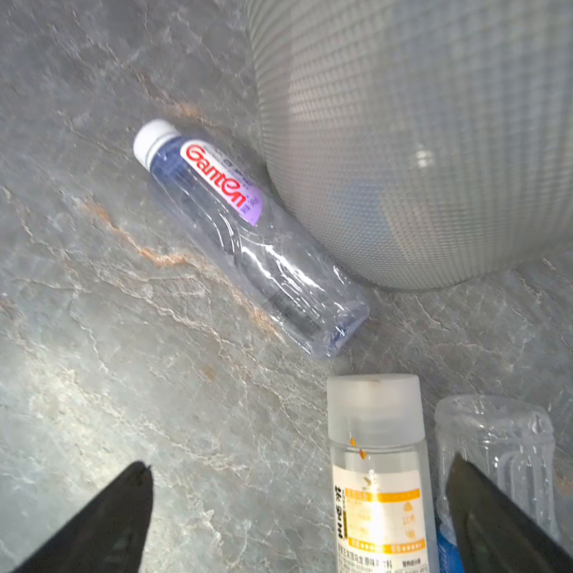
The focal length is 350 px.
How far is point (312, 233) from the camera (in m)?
0.223
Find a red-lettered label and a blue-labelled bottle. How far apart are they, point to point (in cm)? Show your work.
Red-lettered label: at (209, 162), depth ≈ 21.1 cm
Blue-labelled bottle: at (240, 226), depth ≈ 20.6 cm
Difference across the image ≈ 4.2 cm
Depth difference = 21.1 - 20.6 = 0.5 cm
Straight-line distance = √(difference across the image² + depth difference²) = √(4.2² + 0.5²) = 4.2 cm
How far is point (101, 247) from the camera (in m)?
0.251
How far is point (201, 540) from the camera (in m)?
0.221
